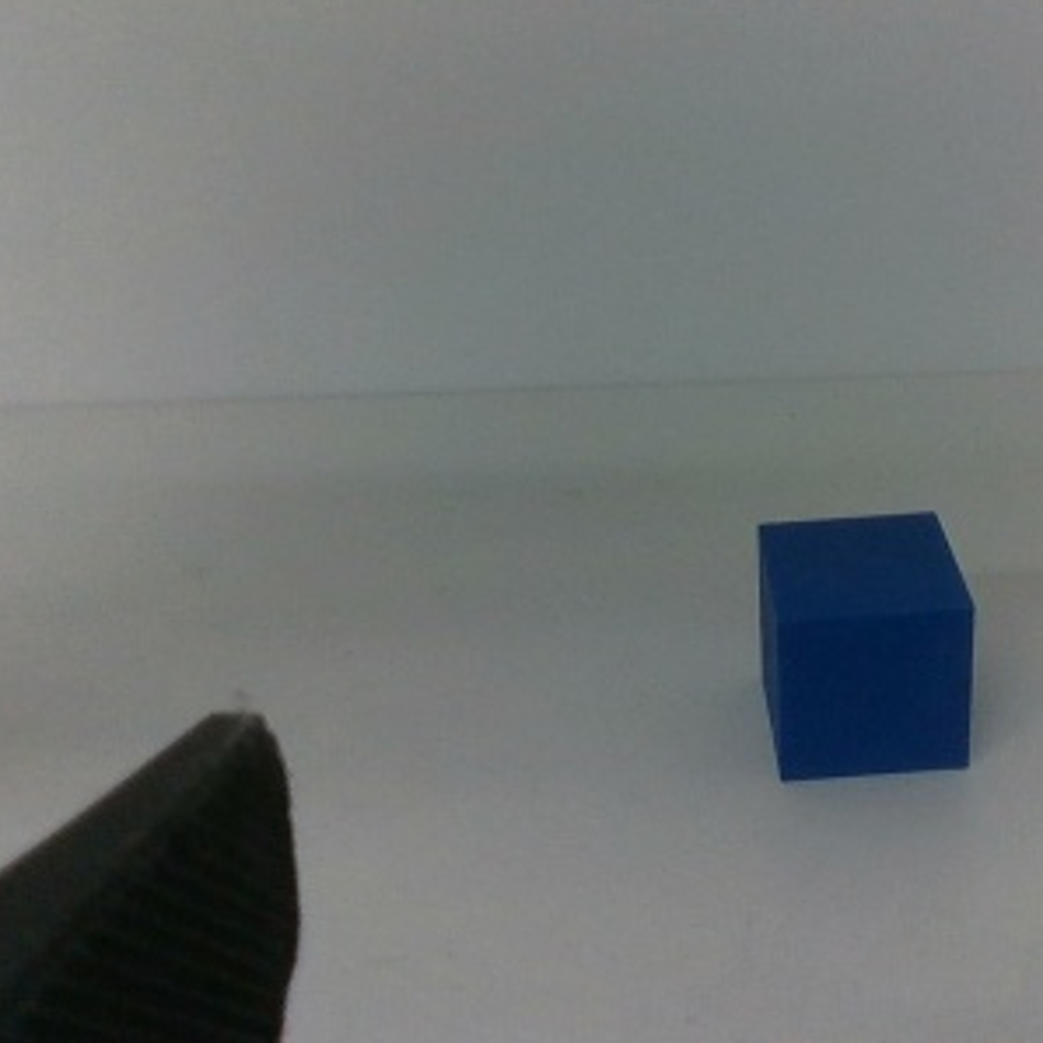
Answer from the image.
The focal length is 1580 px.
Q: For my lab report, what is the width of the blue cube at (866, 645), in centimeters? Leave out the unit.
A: 5.2
